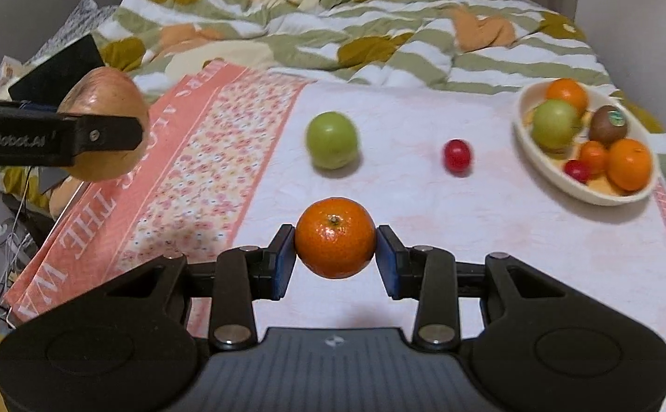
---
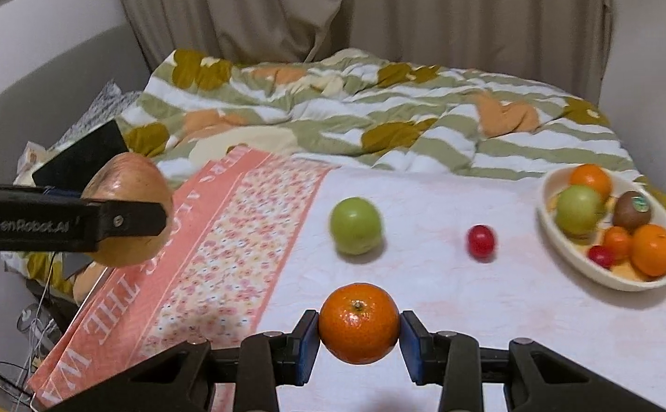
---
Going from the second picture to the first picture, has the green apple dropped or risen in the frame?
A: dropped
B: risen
B: risen

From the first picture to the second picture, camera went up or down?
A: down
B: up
B: up

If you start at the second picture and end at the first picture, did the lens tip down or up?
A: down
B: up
A: down

